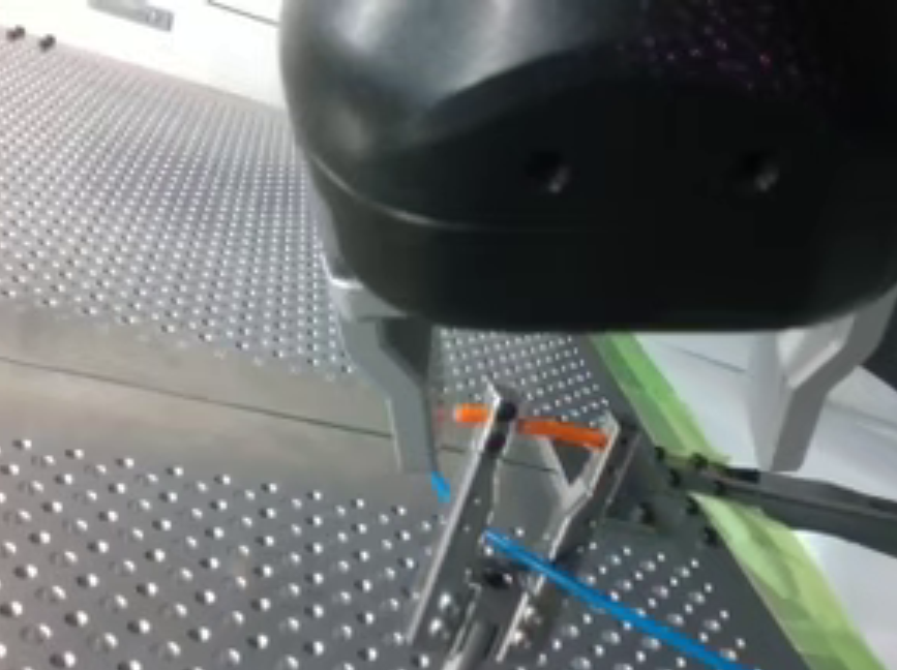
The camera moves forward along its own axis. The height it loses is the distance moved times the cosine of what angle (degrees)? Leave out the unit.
69
